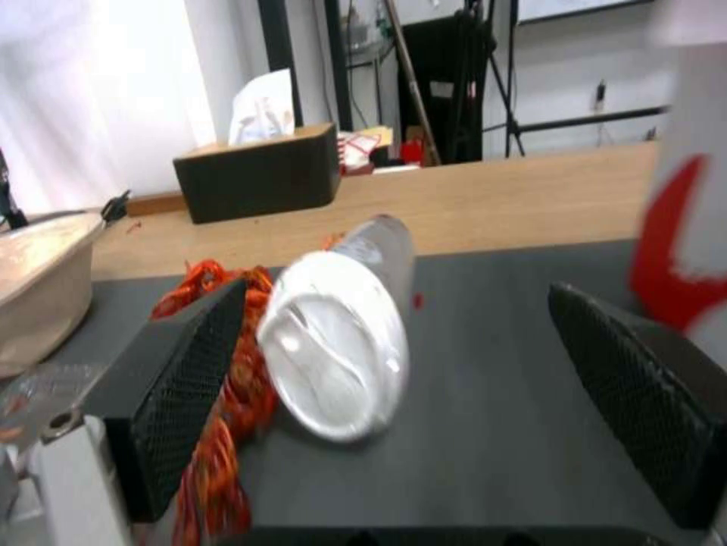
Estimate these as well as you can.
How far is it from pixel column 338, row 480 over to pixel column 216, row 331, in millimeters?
137

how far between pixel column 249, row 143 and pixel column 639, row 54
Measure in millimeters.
2618

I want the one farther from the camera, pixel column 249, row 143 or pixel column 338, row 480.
pixel column 249, row 143

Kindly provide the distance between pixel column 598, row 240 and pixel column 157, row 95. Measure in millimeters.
621

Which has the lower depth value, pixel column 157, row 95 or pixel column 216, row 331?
pixel column 216, row 331

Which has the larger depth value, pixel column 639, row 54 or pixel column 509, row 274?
pixel column 639, row 54

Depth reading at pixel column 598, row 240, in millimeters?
352

